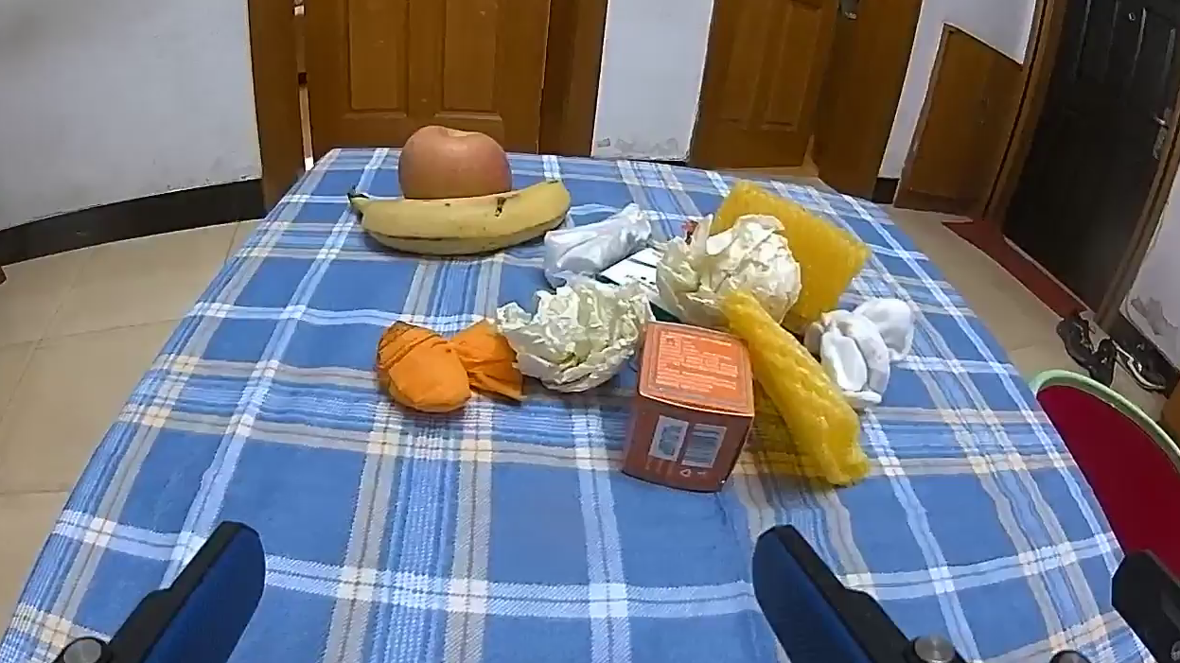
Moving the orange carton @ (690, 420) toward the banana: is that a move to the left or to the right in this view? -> left
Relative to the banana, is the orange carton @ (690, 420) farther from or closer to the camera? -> closer
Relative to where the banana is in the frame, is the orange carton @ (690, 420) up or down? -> down
